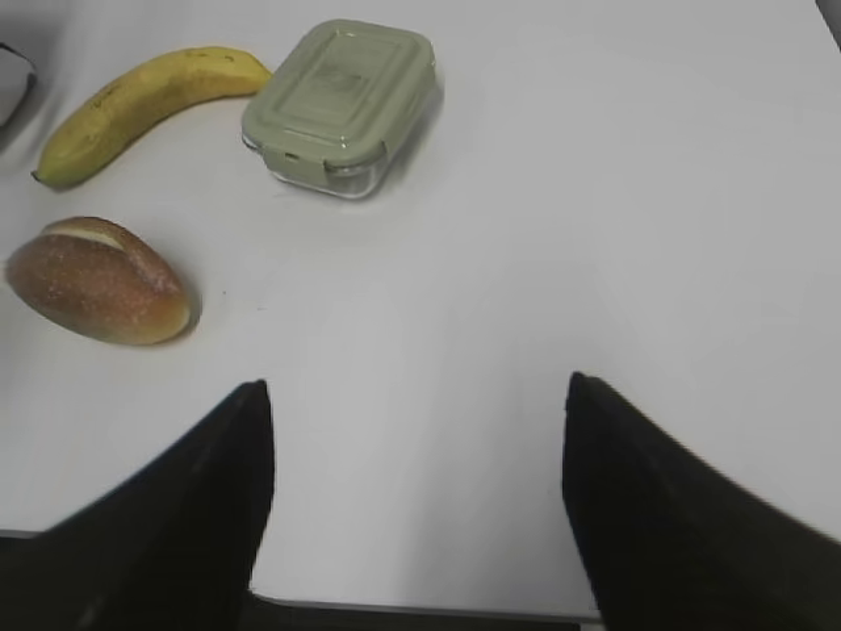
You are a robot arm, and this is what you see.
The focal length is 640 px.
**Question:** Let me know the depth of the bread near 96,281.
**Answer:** about 14.4 inches

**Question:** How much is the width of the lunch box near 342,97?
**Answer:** about 4.3 inches

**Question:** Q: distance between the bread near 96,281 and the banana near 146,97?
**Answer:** about 7.9 inches

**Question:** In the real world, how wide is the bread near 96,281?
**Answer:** about 2.6 inches

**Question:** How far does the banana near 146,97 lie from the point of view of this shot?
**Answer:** about 19.7 inches

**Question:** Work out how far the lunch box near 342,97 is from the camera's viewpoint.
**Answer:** about 17.2 inches

